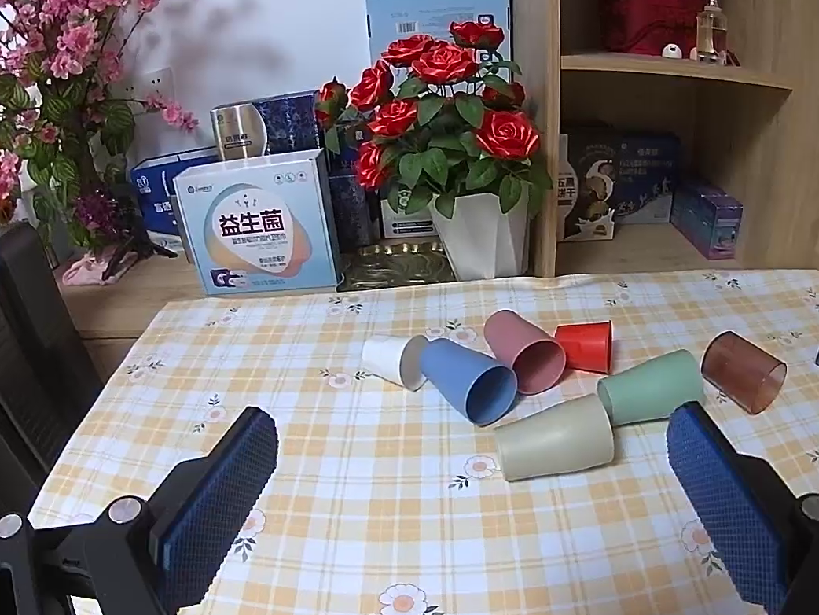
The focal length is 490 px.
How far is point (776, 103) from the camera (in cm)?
68.1
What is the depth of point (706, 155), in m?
0.95
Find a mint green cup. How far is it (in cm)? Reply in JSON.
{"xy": [658, 386], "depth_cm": 47.3}
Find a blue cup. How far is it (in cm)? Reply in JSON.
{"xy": [470, 379], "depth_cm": 48.5}
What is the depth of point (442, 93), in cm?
58.8
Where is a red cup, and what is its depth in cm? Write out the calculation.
Pixel: (588, 344)
Opposite edges: (563, 348), (611, 348)
Span in pixels = 611 - 563 = 48 px
Physical span ~ 5.8 cm
Depth = focal length * physical span / span in pixels = 490 * 5.8 / 48 = 59.2 cm
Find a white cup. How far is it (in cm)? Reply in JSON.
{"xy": [391, 358], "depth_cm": 54.2}
